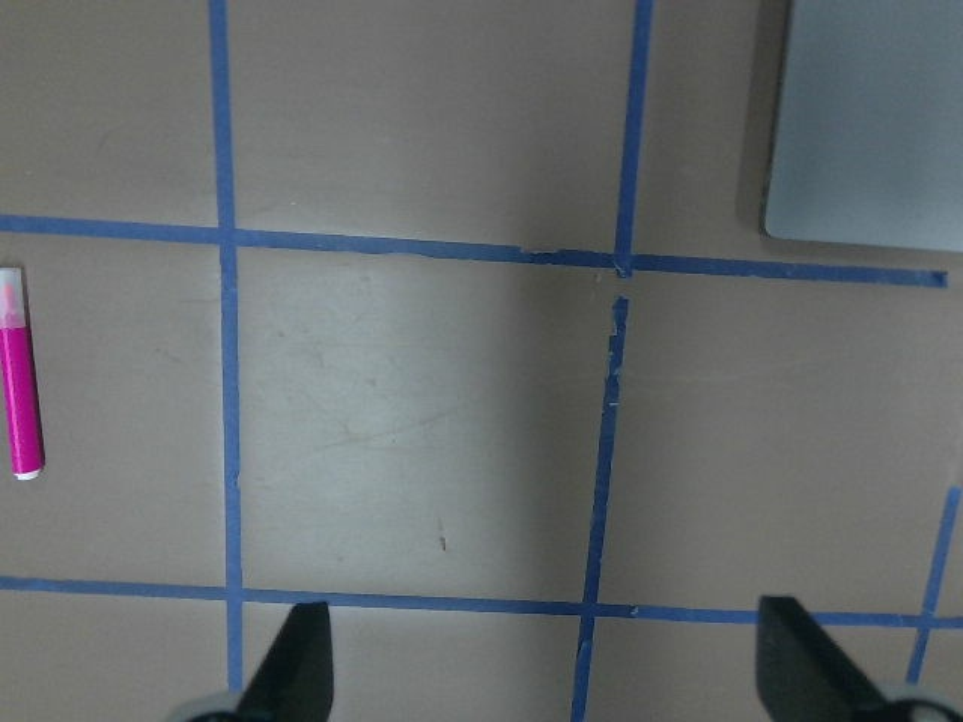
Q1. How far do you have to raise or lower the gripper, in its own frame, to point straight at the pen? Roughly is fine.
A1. Up: 4 cm.

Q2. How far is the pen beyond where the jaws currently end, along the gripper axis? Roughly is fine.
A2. About 27 cm.

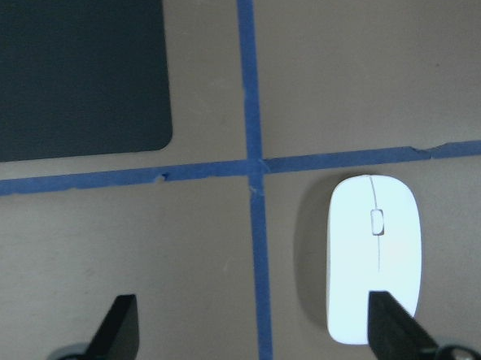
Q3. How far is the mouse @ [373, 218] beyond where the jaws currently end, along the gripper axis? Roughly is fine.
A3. About 7 cm.

